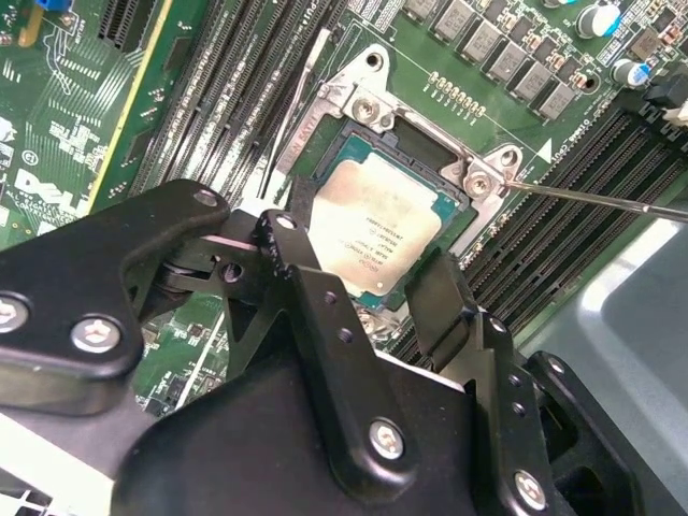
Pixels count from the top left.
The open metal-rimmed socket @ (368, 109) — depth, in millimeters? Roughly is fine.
136
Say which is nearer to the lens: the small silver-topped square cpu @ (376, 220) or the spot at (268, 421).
spot at (268, 421)
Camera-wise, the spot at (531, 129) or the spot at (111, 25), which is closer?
spot at (111, 25)
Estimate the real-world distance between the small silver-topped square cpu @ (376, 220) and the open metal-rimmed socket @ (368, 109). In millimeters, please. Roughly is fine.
38
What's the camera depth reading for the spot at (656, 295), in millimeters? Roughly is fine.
151
